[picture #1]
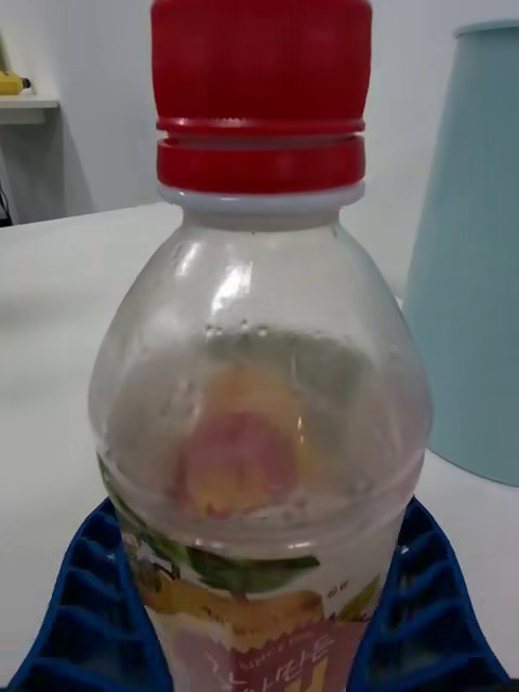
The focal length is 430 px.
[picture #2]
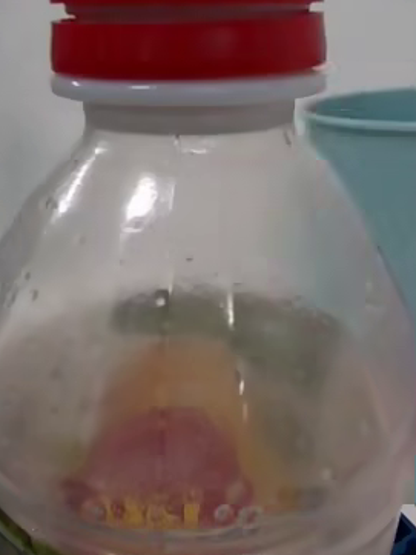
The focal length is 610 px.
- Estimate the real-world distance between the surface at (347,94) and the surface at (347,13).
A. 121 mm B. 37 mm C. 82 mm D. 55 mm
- A.
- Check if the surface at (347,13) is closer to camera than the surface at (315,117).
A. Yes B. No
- B.
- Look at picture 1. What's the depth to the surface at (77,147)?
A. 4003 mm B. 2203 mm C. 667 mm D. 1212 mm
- D.
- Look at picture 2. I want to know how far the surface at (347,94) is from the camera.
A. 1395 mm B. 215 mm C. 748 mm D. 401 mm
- D.
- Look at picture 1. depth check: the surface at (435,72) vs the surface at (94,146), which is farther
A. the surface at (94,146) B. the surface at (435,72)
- A.
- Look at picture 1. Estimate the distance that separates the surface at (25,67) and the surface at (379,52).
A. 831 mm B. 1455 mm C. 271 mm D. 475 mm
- B.
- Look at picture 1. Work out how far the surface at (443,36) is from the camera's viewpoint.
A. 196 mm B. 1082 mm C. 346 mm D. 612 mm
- C.
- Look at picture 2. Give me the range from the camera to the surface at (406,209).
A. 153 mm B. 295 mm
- B.
